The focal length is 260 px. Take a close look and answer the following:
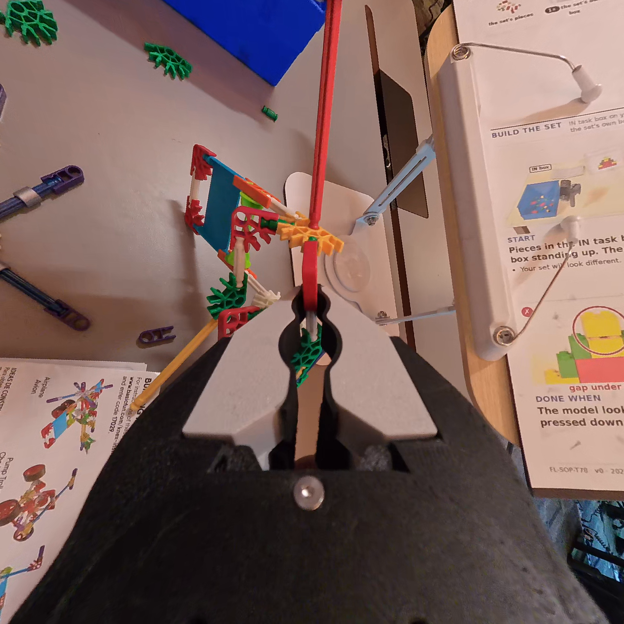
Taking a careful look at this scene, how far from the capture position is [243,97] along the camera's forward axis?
0.282 m

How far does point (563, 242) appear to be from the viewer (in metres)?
0.170

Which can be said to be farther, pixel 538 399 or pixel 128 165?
pixel 128 165

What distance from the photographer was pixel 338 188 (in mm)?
345

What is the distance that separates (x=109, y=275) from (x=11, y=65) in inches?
5.91

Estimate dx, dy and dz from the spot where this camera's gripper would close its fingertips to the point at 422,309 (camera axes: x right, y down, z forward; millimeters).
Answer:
(180, 11, 274)

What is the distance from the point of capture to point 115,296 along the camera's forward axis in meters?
0.192

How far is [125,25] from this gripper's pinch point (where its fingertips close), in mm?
286

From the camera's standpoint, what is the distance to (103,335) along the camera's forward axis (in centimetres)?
18.4

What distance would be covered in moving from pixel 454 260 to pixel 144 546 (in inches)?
8.10

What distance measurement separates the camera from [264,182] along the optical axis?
28.2 cm

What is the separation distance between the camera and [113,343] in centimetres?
18.7

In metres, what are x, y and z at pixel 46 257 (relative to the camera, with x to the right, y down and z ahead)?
(-0.175, -0.036, 0.173)

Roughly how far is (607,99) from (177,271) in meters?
0.331

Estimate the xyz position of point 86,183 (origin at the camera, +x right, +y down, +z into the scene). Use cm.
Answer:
(-16.5, -9.4, 19.1)

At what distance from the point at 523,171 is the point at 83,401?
1.058 ft

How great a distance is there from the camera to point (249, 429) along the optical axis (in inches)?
2.54

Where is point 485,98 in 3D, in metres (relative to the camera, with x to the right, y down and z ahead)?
(0.125, -0.153, 0.188)

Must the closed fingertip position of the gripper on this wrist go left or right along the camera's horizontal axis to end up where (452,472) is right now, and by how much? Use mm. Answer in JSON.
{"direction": "right", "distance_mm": 30}

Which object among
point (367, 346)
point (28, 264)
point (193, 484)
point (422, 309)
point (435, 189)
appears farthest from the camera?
point (435, 189)

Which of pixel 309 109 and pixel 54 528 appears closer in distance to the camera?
pixel 54 528

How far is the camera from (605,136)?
17.2 cm

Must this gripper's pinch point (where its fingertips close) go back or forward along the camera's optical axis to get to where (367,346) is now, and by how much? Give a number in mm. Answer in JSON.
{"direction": "back", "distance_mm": 62}

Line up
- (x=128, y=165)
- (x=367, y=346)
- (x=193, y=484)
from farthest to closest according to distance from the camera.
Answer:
(x=128, y=165) → (x=367, y=346) → (x=193, y=484)

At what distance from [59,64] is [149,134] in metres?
0.064

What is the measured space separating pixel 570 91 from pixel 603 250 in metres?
0.113

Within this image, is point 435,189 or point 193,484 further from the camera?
point 435,189
